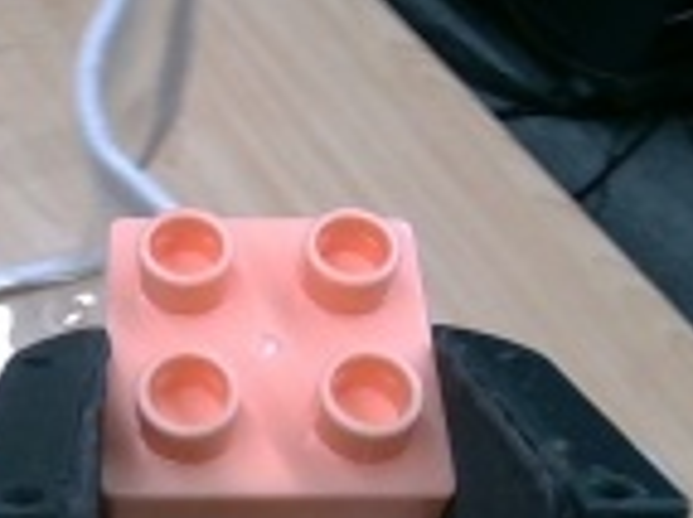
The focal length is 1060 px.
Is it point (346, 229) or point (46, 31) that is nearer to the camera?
point (346, 229)

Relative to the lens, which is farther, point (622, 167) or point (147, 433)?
point (622, 167)

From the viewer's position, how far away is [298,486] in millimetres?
92

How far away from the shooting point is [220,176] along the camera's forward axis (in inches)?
18.10

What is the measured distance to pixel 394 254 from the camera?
0.110 meters

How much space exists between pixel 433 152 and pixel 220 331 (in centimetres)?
42.3

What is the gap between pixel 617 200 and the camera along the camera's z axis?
1696 mm

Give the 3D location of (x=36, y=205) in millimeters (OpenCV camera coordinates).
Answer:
(-125, -22, 414)

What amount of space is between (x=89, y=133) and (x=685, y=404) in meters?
0.353

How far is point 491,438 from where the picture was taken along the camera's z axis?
88mm

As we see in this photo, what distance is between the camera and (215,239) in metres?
0.113

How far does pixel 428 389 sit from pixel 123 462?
0.097 feet

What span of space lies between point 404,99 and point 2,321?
25.3 centimetres

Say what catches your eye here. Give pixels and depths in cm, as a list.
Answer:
- pink brick (268, 394): 9.9 cm

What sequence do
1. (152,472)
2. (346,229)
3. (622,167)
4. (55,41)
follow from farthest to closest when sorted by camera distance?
(622,167)
(55,41)
(346,229)
(152,472)

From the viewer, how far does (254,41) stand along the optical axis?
53.8 centimetres

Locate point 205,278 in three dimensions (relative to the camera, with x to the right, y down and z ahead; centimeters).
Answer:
(-1.4, 0.2, 10.3)

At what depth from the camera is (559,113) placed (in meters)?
1.800
